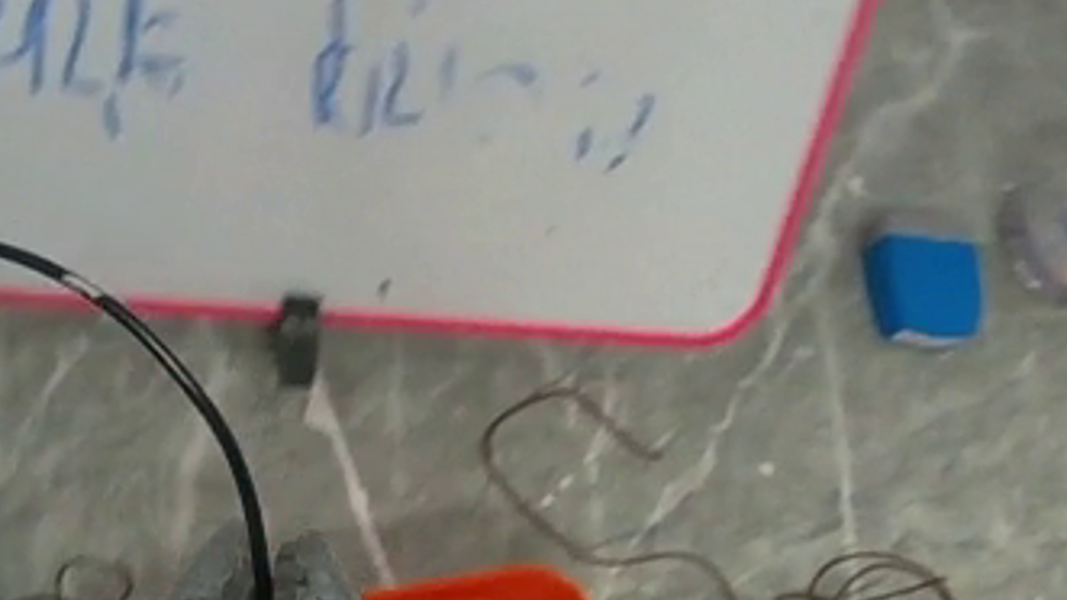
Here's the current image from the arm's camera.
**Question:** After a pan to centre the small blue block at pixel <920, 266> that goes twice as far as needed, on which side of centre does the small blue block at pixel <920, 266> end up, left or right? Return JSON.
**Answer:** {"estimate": "left"}

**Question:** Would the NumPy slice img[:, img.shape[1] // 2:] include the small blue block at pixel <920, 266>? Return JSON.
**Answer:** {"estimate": "yes"}

